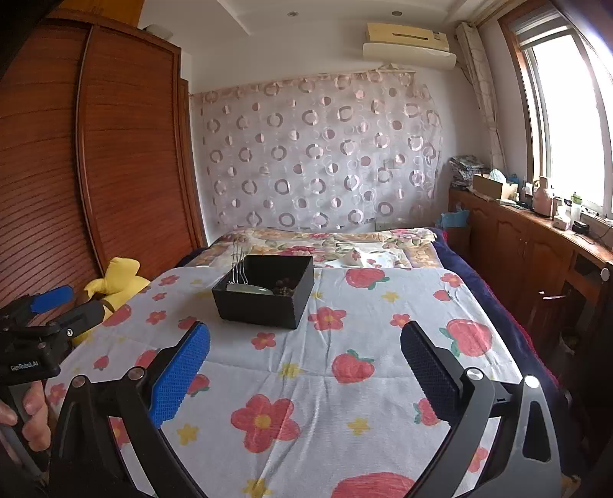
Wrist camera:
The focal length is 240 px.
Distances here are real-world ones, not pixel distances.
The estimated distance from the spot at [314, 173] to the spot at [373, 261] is 4 feet.
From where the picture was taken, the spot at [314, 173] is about 7 feet away.
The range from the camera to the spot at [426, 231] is 4 feet.
